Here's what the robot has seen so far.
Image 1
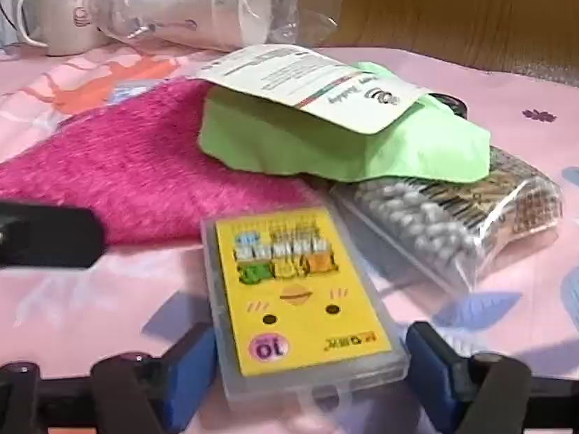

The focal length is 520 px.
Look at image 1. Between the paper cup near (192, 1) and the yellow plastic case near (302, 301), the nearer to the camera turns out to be the yellow plastic case.
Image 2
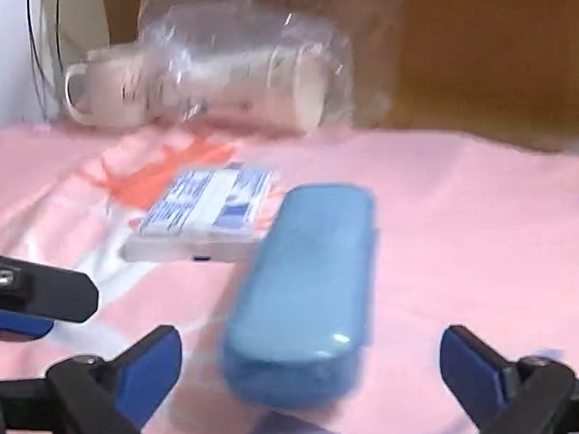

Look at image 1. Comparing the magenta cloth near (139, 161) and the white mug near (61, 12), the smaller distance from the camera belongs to the magenta cloth.
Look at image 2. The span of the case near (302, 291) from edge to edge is 5.3 centimeters.
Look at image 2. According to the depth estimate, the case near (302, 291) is 19.5 centimeters from the camera.
